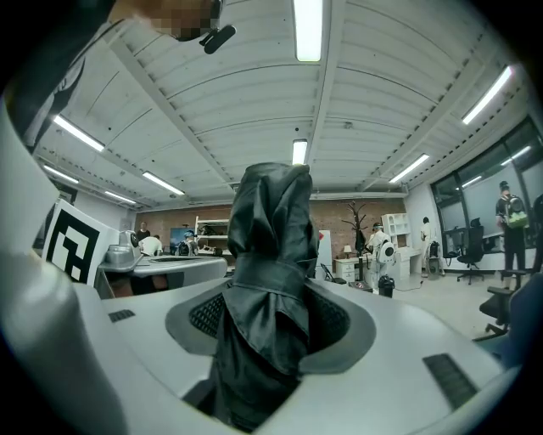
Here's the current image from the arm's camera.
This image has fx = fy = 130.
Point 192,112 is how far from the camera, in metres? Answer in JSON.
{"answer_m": 1.34}
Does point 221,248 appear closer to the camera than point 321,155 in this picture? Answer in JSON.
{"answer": false}
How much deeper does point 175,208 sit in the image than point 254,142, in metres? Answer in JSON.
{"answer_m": 2.26}
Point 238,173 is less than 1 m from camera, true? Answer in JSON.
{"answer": false}
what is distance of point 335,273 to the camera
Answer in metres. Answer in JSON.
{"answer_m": 3.15}
